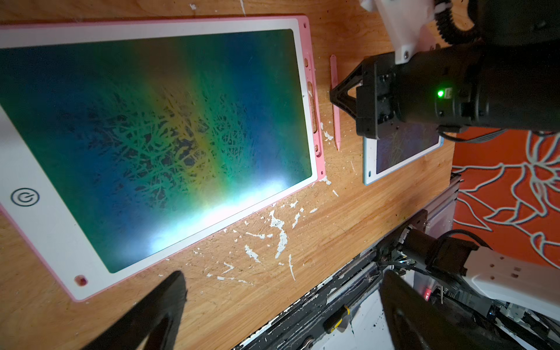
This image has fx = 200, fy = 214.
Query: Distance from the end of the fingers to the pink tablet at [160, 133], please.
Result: Roughly 15.5 centimetres.
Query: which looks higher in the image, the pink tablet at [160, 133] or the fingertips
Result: The pink tablet at [160, 133].
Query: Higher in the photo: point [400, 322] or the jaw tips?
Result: The jaw tips.
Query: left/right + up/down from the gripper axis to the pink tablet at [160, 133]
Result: Left: 10.7 centimetres, then up: 3.8 centimetres.
